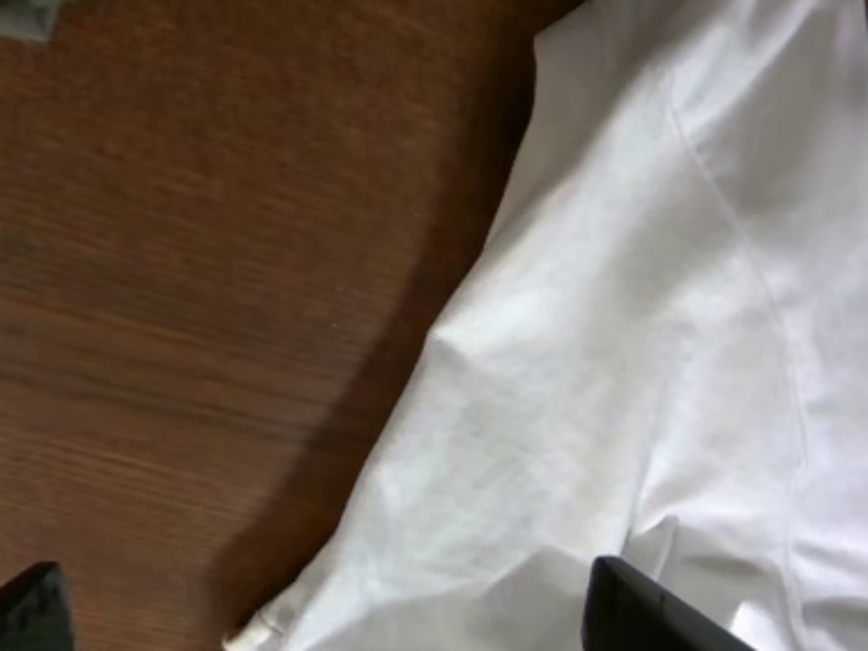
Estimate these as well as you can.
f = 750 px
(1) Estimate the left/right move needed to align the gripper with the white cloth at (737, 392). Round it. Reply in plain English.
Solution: 10 cm to the right to line up with the white cloth at (737, 392).
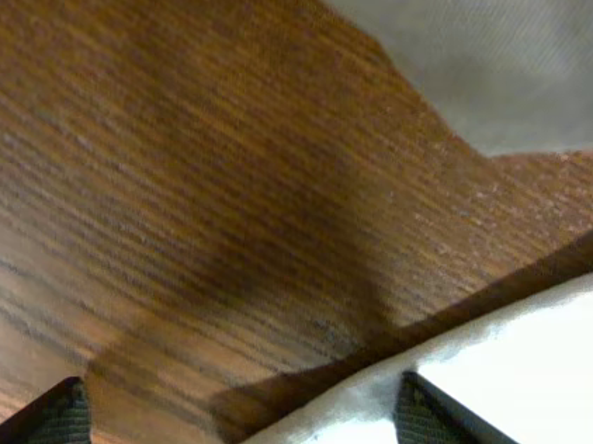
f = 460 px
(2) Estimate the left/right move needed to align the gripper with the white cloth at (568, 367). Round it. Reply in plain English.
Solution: 7 cm to the right to line up with the white cloth at (568, 367).
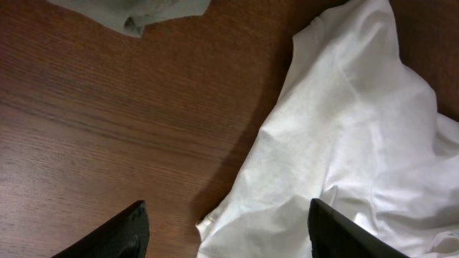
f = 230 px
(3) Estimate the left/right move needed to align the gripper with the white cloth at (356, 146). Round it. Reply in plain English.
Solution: 10 cm to the right to line up with the white cloth at (356, 146).
